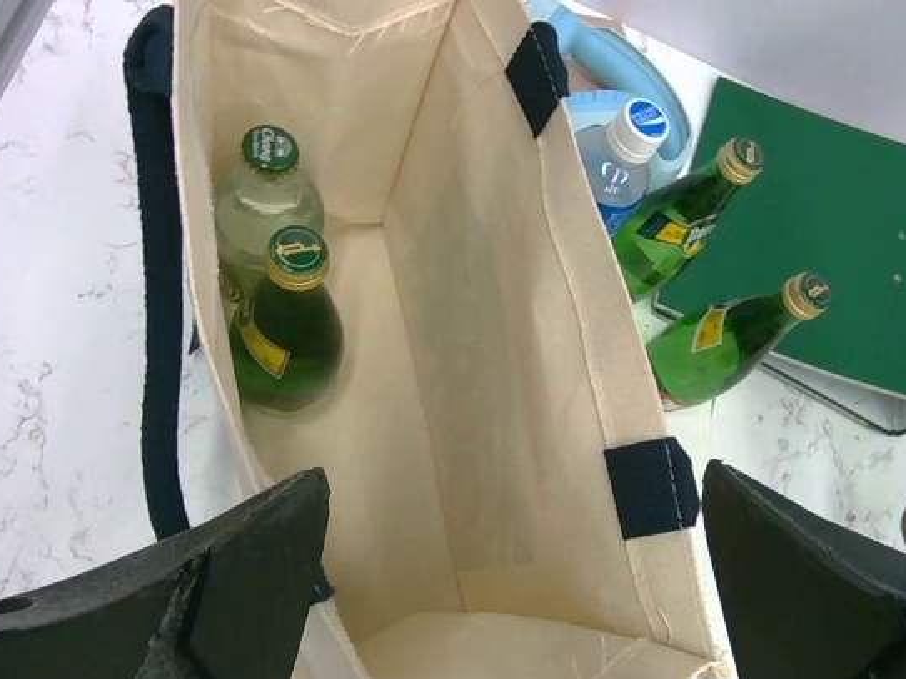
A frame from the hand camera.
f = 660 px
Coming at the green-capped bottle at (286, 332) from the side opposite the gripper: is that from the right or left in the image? Left
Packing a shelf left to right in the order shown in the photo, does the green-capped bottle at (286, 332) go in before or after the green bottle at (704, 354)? Before
